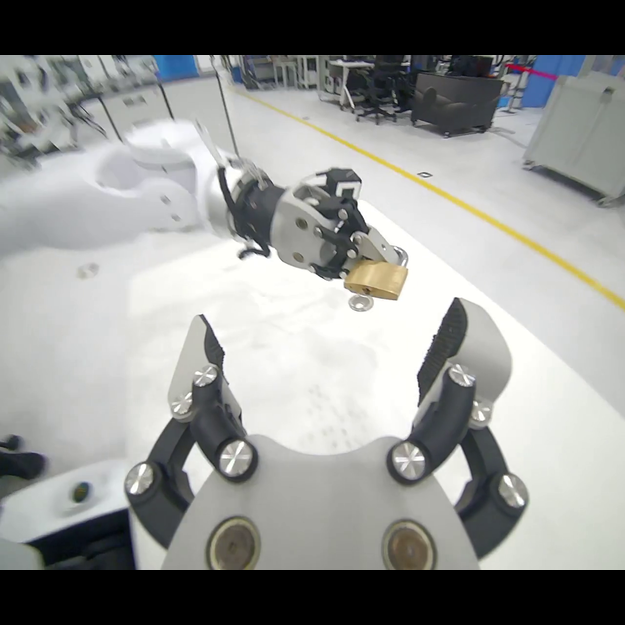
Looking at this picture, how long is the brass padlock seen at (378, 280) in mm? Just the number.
46
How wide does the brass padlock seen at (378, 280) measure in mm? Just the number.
30
